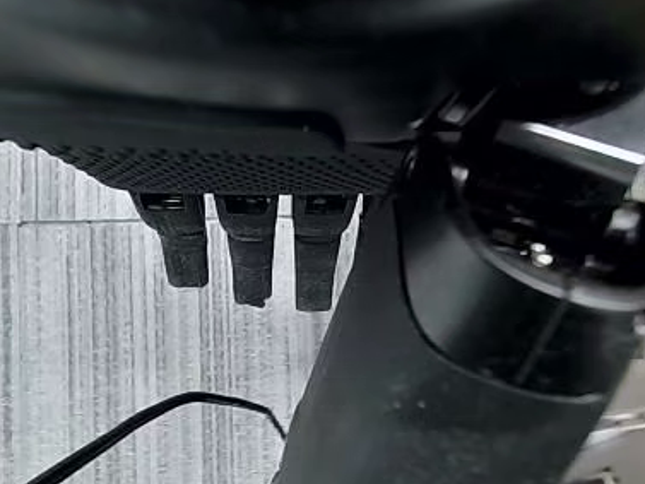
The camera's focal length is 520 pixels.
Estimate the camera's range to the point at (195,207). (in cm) Close to 12.1 cm.
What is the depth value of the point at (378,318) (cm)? 6.7 cm.
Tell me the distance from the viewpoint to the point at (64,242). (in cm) It's about 57.6 cm away.
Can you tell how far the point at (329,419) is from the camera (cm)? The point at (329,419) sits about 7.5 cm away.
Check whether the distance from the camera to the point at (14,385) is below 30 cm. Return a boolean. False
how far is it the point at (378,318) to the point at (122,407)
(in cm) Looks like 55.6 cm.
